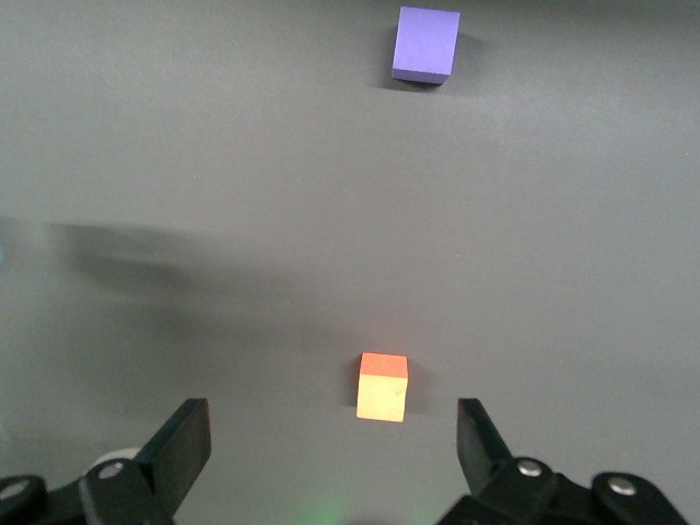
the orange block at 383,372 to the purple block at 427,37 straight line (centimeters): 38.6
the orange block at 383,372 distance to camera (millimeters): 536
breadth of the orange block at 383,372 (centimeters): 6.0
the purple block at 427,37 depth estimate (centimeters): 43.0
